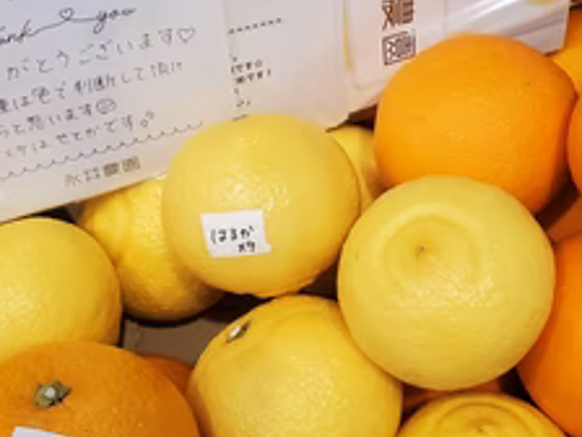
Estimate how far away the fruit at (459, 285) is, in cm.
28.9
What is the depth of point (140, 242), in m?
0.338
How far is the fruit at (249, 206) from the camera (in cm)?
29.7
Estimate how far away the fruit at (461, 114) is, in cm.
32.0
